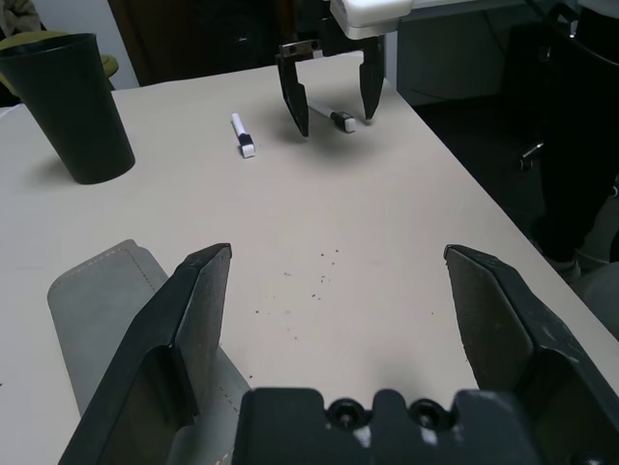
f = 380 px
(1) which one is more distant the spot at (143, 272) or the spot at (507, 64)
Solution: the spot at (507, 64)
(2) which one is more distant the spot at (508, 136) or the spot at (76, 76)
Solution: the spot at (508, 136)
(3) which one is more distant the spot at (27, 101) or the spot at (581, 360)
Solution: the spot at (27, 101)
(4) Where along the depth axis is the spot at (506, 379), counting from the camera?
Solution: 8.4 cm
